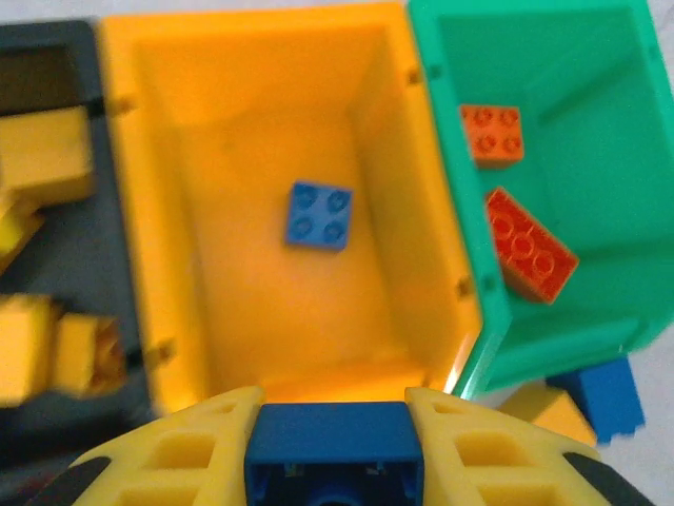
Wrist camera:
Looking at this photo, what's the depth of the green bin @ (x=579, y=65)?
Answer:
223 millimetres
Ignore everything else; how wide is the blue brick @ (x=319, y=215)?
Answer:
31 millimetres
